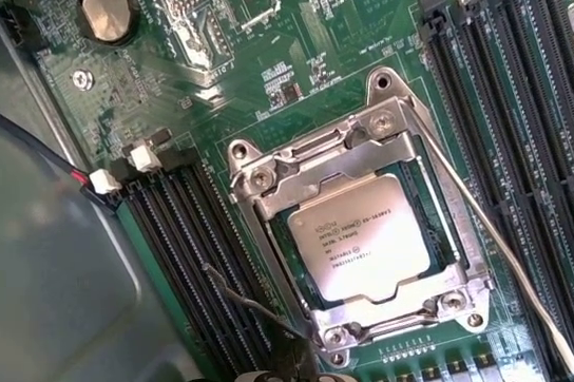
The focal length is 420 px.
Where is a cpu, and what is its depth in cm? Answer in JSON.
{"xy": [364, 242], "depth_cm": 15.1}
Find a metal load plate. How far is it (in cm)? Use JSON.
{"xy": [402, 141], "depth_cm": 13.8}
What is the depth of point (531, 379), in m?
0.160
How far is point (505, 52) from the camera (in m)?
0.127
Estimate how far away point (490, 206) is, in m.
0.141
